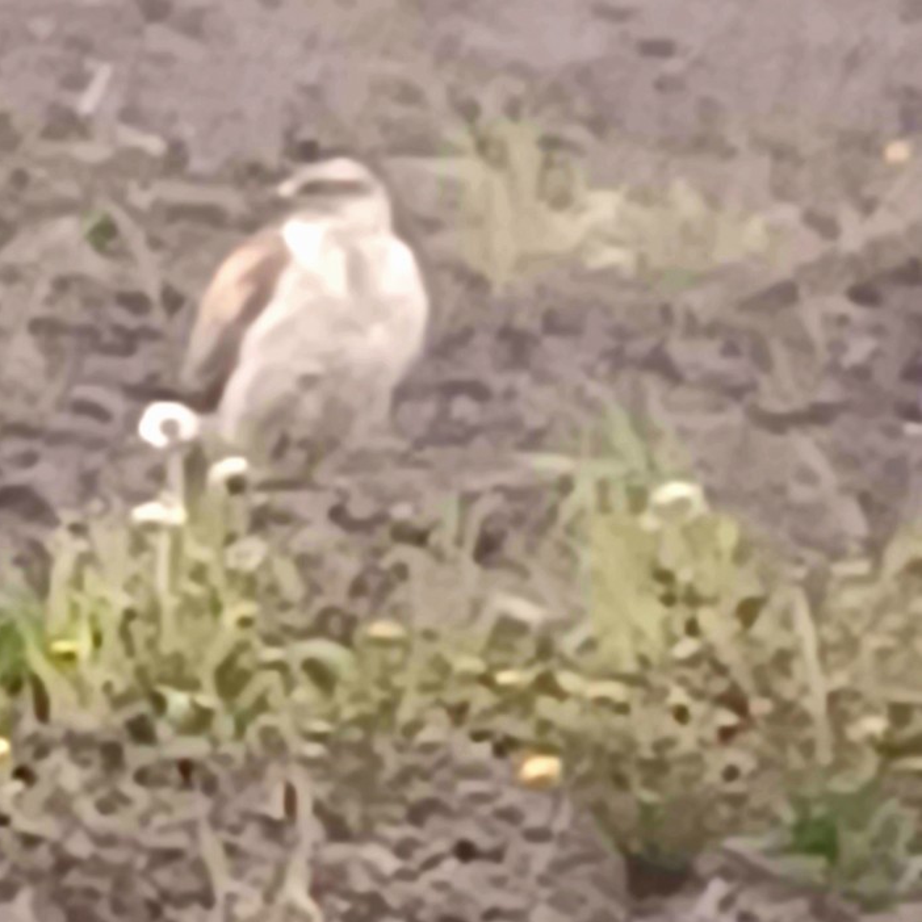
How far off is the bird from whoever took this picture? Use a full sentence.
The bird lies at roughly 12.5 feet from the camera.
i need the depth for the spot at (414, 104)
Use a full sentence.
In camera coordinates, the spot at (414, 104) has a depth of 13.0 feet.
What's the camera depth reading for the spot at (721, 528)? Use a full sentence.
Measured from the camera, the spot at (721, 528) is 12.4 feet away.
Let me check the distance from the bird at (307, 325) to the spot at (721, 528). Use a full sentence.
As the crow flies, the bird at (307, 325) to the spot at (721, 528) is 1.8 feet.
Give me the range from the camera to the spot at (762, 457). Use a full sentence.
The camera sees the spot at (762, 457) at a depth of 12.5 feet.
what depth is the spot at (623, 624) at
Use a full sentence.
The camera is separated from the spot at (623, 624) by 12.2 feet.
